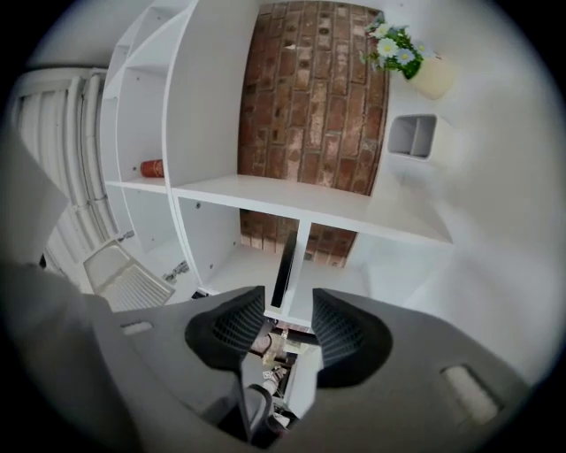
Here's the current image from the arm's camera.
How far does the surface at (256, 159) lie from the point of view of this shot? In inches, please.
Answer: The depth is 18 in.
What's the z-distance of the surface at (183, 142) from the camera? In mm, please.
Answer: It's 205 mm away.
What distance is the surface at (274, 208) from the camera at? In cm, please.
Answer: Estimated at 18 cm.
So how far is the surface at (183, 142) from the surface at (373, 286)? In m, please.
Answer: Around 0.61 m, point to point.
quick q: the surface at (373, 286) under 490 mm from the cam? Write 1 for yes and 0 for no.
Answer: 1
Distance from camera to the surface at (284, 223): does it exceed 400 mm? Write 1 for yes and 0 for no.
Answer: 1
